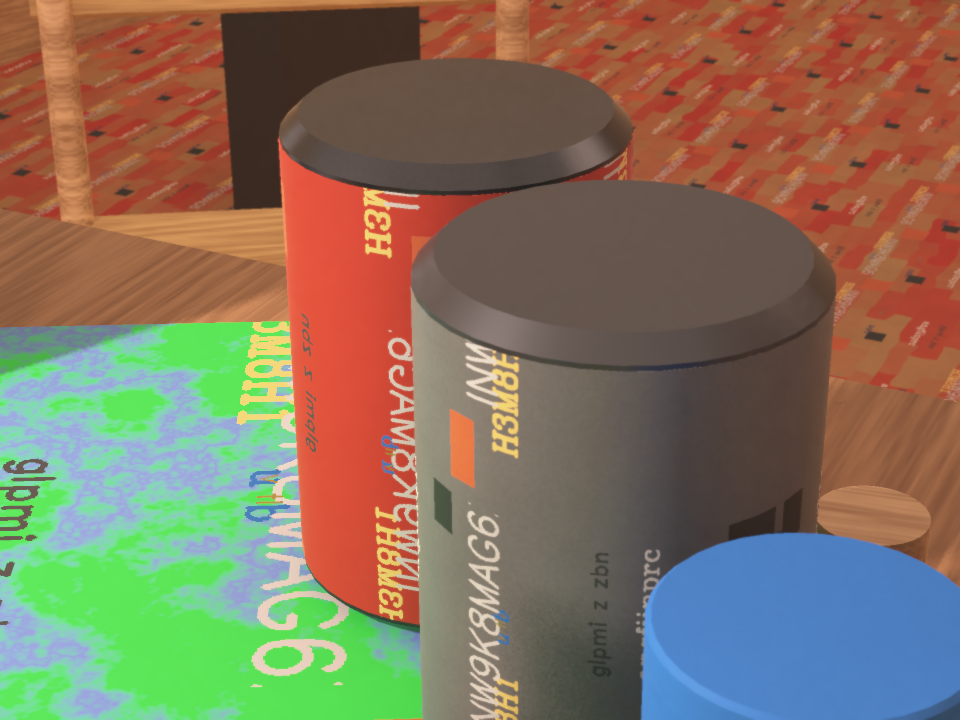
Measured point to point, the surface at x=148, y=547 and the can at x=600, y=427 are 0.179 meters apart.
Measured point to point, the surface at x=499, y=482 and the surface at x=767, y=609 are 0.061 meters apart.
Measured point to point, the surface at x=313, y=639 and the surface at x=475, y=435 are 0.117 meters apart.
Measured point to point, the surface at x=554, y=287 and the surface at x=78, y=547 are 0.181 meters apart.
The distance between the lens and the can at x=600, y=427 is 0.311 meters.
